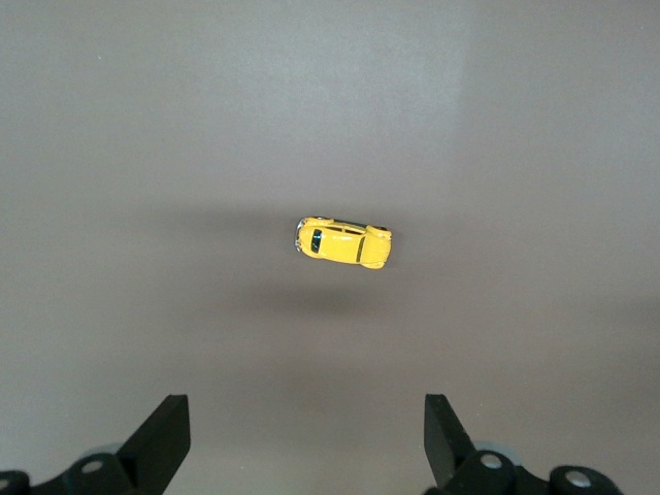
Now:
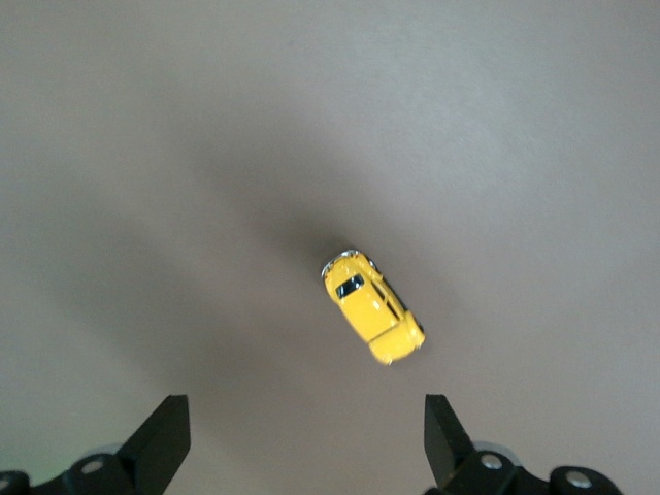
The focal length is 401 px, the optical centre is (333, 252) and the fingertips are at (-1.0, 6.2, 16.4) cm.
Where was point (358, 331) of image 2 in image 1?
[344, 262]
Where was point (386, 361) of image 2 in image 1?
[379, 266]
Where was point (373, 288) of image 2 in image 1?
[331, 229]
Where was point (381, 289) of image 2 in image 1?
[336, 226]
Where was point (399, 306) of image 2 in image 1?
[357, 227]
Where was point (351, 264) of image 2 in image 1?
[307, 228]
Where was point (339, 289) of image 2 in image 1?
[313, 246]
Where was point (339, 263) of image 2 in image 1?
[300, 232]
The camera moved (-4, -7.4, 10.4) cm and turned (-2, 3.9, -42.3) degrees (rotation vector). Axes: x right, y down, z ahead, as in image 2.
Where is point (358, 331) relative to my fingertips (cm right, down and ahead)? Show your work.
In image 1: (344, 262)
Lens distortion: small
Without the rotation = (344, 262) rotated by (2, -3.9, 42.3) degrees = (314, 244)
Parallax in y = 244 − 331 = -87 px
Pixels from centre = 244 − 252 = -8 px
Depth = (focal length × move down − pixels from centre × move ahead) / parallax = (401 × (-7.4) − (-8) × 10.4) / (-87) = (-2967.4 − (-83.2)) / (-87) = -2884.2 / (-87) = 33.2 cm
Right of the camera = (x − centre x) × depth / focal length = (358 − 333) × 33.2 / 401 = 2.1 cm
Down from the camera = (y − centre y) × depth / focal length = (331 − 252) × 33.2 / 401 = 6.5 cm
Offset = (right, down, depth) − fingertips = (2.1, 6.5, 33.2) − (-1.0, 6.2, 16.4) = (3.1, 0.3, 16.8) cm
Between the fingers? no
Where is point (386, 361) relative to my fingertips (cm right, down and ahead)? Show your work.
In image 1: (379, 266)
Lens distortion: small
Without the rotation = (379, 266) rotated by (2, -3.9, 42.3) degrees = (338, 271)
Parallax in y = 271 − 361 = -90 px
Pixels from centre = 271 − 252 = 19 px
Depth = (focal length × move down − pixels from centre × move ahead) / parallax = (401 × (-7.4) − 19 × 10.4) / (-90) = (-2967.4 − 197.6) / (-90) = -3165 / (-90) = 35.2 cm
Right of the camera = (x − centre x) × depth / focal length = (386 − 333) × 35.2 / 401 = 4.7 cm
Down from the camera = (y − centre y) × depth / focal length = (361 − 252) × 35.2 / 401 = 9.6 cm
Offset = (right, down, depth) − fingertips = (4.7, 9.6, 35.2) − (-1.0, 6.2, 16.4) = (5.7, 3.4, 18.8) cm
Between the fingers? no
